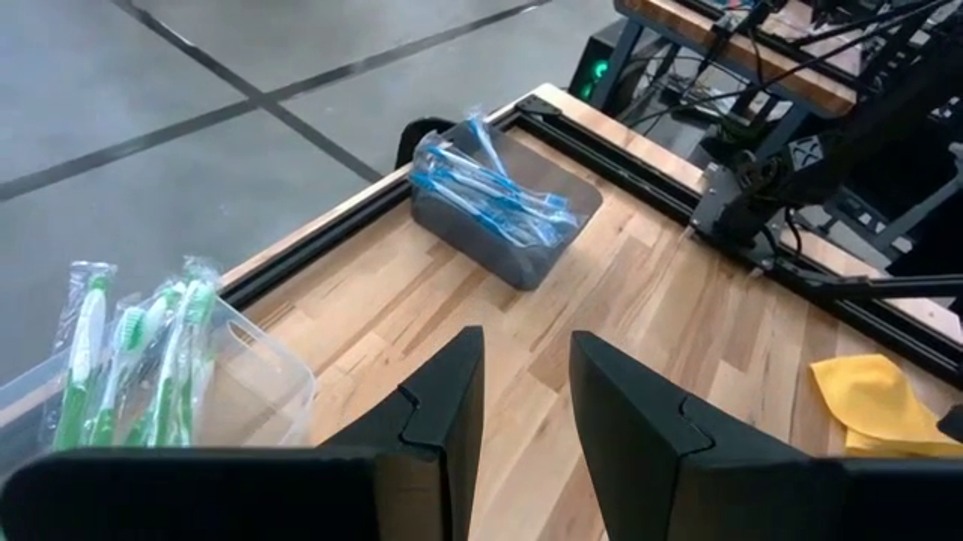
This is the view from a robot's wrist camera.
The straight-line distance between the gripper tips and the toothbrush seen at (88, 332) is 32.5 cm.
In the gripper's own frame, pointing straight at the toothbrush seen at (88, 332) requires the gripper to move down.
